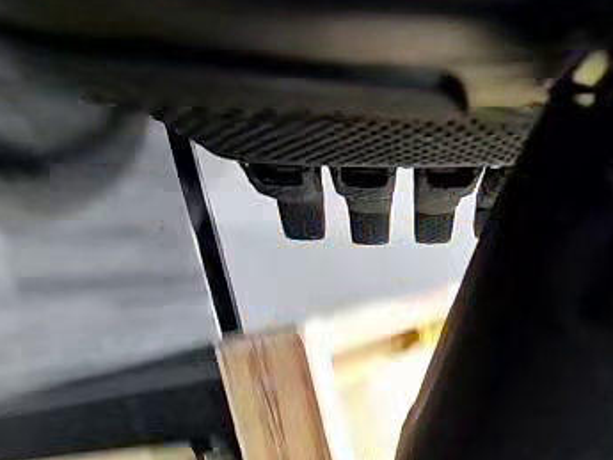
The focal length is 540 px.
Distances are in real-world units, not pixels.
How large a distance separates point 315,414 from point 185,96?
21.2 centimetres

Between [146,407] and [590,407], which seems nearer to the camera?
[590,407]

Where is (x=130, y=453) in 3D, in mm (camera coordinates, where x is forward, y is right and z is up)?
(348, -109, -140)

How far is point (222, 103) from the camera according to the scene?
0.229 ft

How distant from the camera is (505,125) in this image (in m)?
0.068

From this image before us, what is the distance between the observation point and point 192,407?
31.0 cm

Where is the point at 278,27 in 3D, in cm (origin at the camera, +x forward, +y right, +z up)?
(5.3, -0.2, 1.7)

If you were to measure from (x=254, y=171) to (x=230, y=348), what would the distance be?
17.8cm

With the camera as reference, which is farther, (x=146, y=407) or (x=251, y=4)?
(x=146, y=407)

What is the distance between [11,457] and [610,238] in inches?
18.60

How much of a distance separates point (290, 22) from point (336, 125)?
0.091ft

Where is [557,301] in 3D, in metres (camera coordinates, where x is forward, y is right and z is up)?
(0.050, 0.025, -0.007)

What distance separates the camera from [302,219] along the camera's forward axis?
0.505ft

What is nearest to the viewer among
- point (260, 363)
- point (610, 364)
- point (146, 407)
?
point (610, 364)

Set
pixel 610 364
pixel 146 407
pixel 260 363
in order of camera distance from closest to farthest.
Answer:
pixel 610 364, pixel 260 363, pixel 146 407

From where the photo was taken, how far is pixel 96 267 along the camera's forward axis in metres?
0.959

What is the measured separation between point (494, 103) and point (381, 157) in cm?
3.4

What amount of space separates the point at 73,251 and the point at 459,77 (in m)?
0.960

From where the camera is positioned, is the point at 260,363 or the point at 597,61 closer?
the point at 597,61

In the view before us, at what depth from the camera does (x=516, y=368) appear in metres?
0.053

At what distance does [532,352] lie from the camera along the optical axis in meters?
0.052

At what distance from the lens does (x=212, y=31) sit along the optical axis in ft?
0.180

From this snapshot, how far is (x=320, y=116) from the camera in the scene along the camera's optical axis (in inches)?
2.85
